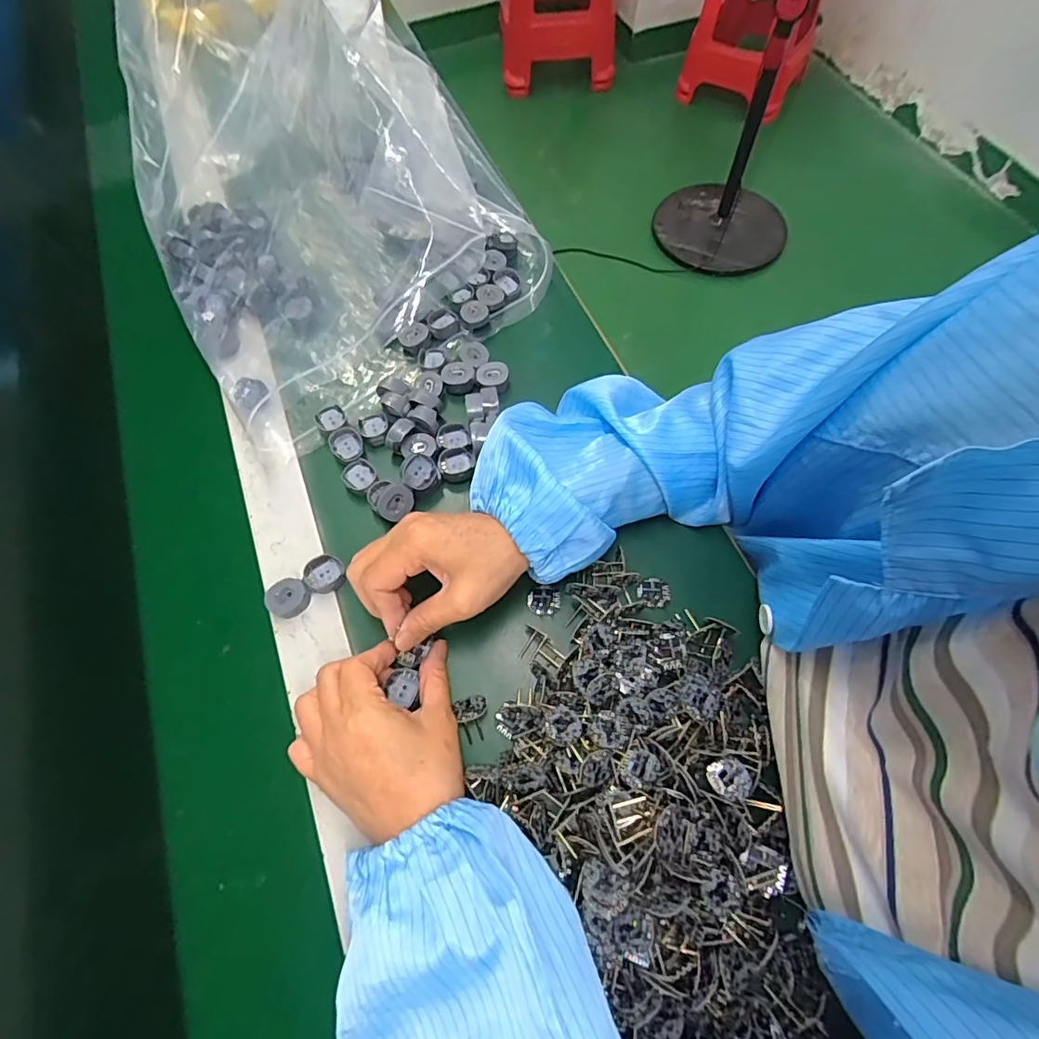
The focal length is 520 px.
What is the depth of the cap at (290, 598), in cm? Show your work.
Edge pixels: (264, 598), (311, 598)
True span ≈ 3.5 cm
Span in pixels = 311 − 264 = 47 px
Depth = focal length × true span ÷ span in pixels = 520 × 3.5 ÷ 47 = 38.7 cm
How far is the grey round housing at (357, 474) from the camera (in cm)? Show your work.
Edge pixels: (346, 488), (371, 464)
True span ≈ 2.8 cm
Span in pixels = √((371 − 346)² + (488 − 464)²) = 35 px
Depth = focal length × true span ÷ span in pixels = 520 × 2.8 ÷ 35 = 41.6 cm
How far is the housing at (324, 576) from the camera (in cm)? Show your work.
Edge pixels: (303, 574), (345, 574)
True span ≈ 3.2 cm
Span in pixels = 345 − 303 = 42 px
Depth = focal length × true span ÷ span in pixels = 520 × 3.2 ÷ 42 = 39.6 cm
